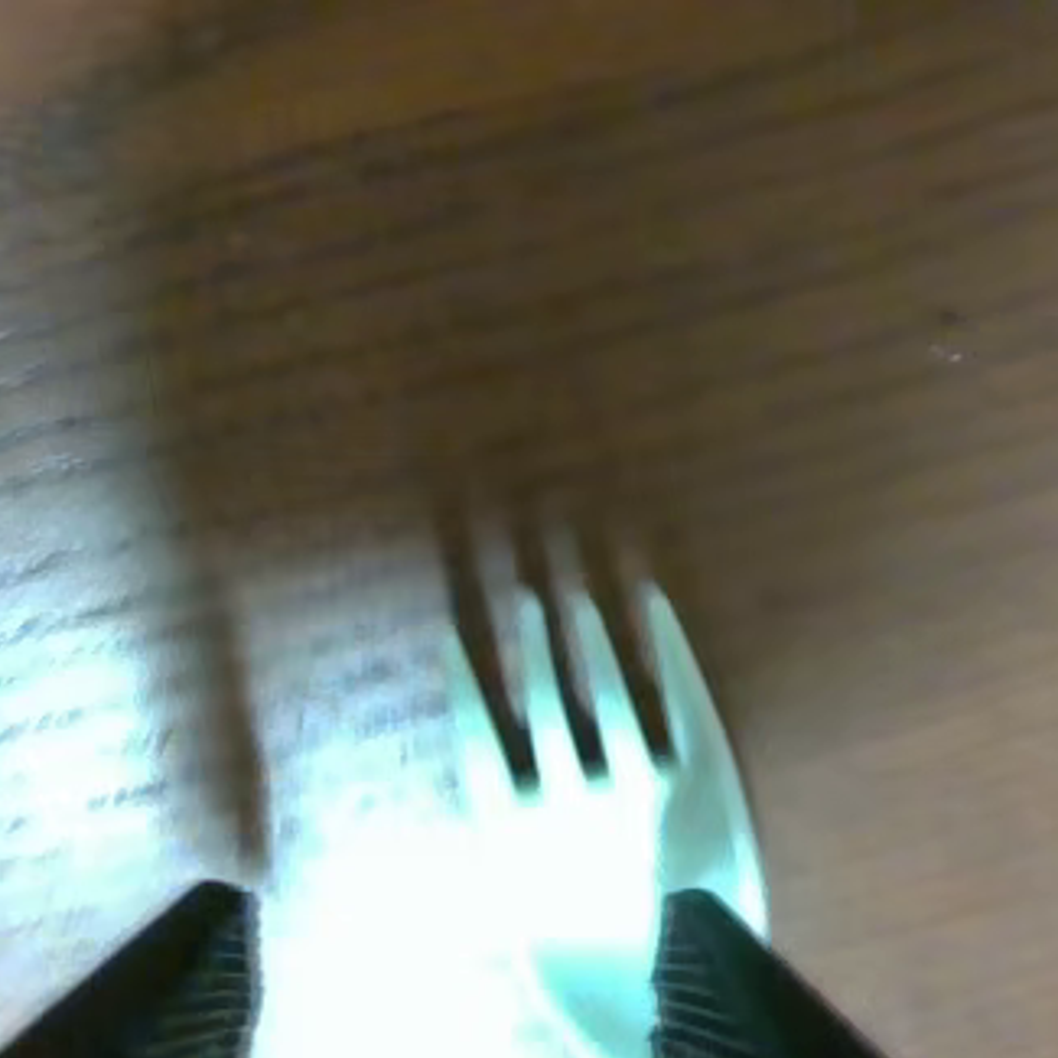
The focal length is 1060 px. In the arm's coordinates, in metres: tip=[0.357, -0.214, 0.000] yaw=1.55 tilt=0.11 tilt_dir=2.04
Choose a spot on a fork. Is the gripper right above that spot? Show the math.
Fork: pixel (636, 831)
Spot straight below the gripper: (437, 889)
Error right in the picture ≈ 0.019 m
Error up in the picture ≈ 0.007 m
Picture right, in the arm's axes = (cos(yaw), sin(yaw)) = (cos(1.55), sin(1.55)) = (0.021, 1.000)
Picture up, in the arm's axes = (-sin(yaw), cos(yaw)) = (-1.000, 0.021)
Move = error right · picture right + error up · picture up = 0.019 · (0.021, 1.000) + 0.007 · (-1.000, 0.021) = (-0.007, 0.019) m
Goal = tip + move = (0.357, -0.214) + (-0.007, 0.019) = (0.350, -0.195) m
Distance to move = √((-0.007)² + 0.019²) = 0.02025 m
Lined up (within 0.02 m)? 0.02025 ≥ 0.02, so no
